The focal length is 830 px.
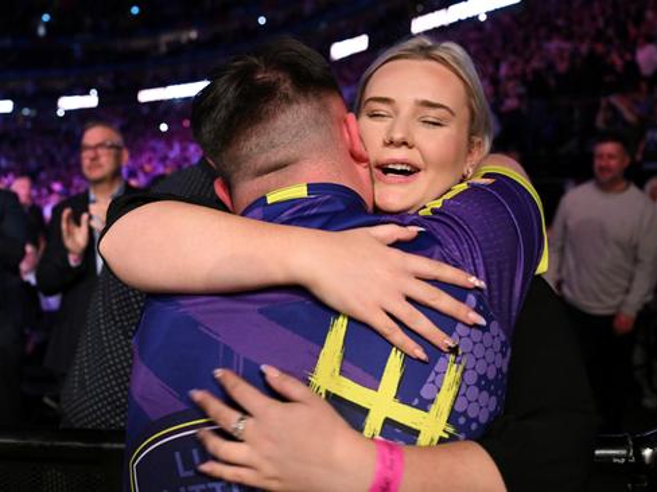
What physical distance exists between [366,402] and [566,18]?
13.8 meters

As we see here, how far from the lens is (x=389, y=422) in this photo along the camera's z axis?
3.89ft

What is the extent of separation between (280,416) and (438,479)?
24 cm

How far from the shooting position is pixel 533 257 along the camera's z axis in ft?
4.49

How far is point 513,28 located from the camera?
15.4 metres

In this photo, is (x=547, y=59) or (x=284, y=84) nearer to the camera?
(x=284, y=84)

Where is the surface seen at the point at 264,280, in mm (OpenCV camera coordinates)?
(-92, 50, 1210)

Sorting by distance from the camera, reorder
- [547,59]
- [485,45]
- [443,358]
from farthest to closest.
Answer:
[485,45], [547,59], [443,358]

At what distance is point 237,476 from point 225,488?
0.18 ft

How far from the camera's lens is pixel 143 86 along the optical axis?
33.9 metres

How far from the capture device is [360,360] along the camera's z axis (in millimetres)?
1164

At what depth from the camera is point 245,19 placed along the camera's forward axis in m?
32.3

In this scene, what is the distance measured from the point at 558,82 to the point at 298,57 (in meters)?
11.6

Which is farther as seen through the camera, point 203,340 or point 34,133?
point 34,133

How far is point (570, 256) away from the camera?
5.73m

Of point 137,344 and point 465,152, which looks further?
point 465,152

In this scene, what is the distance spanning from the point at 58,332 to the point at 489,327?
3659mm

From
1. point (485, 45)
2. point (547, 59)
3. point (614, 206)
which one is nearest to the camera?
point (614, 206)

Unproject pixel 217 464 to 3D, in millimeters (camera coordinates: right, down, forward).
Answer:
(-155, 305, 1168)

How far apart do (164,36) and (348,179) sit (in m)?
35.0

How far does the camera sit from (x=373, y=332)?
1.18 meters

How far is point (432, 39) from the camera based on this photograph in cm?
181

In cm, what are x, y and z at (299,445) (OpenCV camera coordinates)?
(-4, 28, 115)
